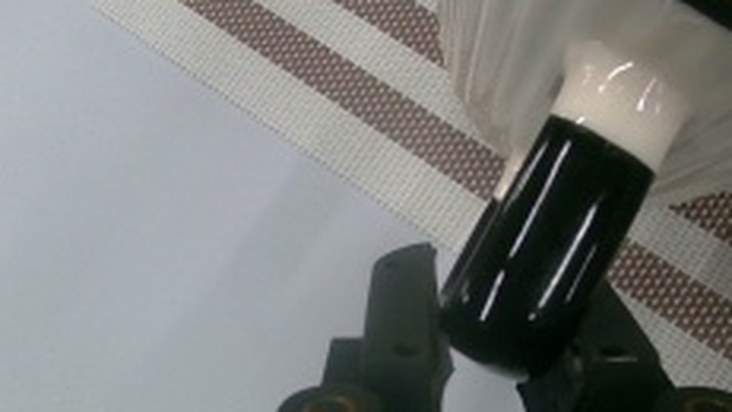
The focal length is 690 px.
If the fingers spread to 3 cm, is the glossy black handle at column 549, row 232 too wide for them? -> No
Looking from the glossy black handle at column 549, row 232 in the image, is the mug at column 705, row 30 up or down? -> up
Would moving the glossy black handle at column 549, row 232 left or right bring it to the horizontal centre of the image? -> left
